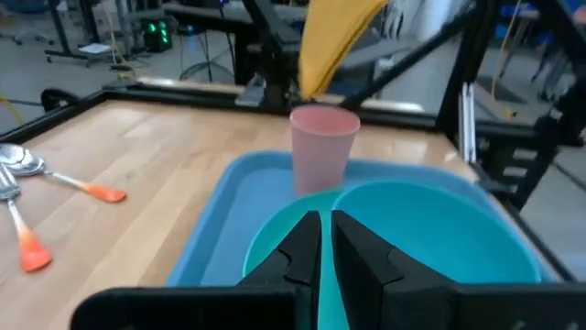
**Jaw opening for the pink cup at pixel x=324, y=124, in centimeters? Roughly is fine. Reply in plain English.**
The width across the pink cup at pixel x=324, y=124 works out to 7 centimeters.

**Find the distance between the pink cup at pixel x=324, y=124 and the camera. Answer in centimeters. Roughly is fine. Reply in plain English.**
From the viewpoint of this photo, the pink cup at pixel x=324, y=124 is 38 centimeters away.

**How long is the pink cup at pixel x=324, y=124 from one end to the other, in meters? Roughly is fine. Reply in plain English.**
In the real world, the longest dimension of the pink cup at pixel x=324, y=124 is about 0.11 meters.

